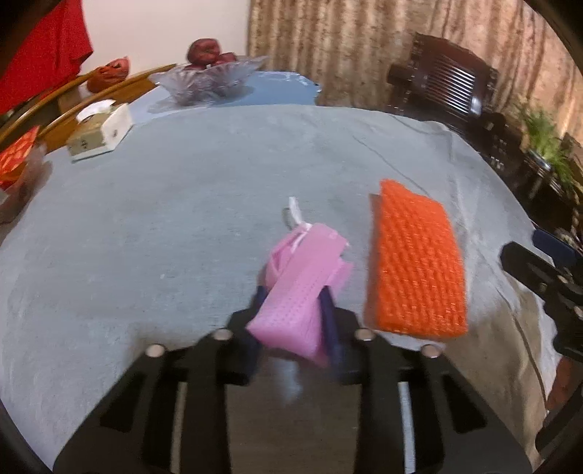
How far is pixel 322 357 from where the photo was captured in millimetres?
89

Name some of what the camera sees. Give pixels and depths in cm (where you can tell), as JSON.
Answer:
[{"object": "grey tablecloth", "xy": [164, 219], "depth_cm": 16.1}, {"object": "pink face mask", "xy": [302, 284], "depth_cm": 9.7}, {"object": "glass fruit bowl", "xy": [208, 78]}, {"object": "tissue box", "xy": [100, 133]}, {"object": "red packet", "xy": [15, 160]}, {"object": "flat orange foam net", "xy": [415, 263]}]

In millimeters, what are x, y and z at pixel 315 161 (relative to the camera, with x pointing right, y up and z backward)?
(23, 81, -223)

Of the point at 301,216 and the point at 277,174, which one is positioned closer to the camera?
the point at 301,216

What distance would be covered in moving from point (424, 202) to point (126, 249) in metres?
0.248

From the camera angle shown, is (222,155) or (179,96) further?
(179,96)

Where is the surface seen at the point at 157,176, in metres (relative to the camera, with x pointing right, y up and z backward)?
(-0.144, 0.067, -0.199)

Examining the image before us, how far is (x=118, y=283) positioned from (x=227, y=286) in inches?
3.32

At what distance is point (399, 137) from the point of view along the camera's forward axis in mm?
278

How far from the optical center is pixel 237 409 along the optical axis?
0.084 metres

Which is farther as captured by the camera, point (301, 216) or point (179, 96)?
point (179, 96)

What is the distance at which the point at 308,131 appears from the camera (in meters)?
0.264

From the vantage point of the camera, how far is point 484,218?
191 millimetres

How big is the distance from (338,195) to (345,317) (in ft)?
0.404

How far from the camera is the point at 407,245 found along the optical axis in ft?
0.445

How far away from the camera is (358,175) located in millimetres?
212

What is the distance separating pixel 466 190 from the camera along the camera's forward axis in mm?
220

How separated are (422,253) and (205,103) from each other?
0.465m
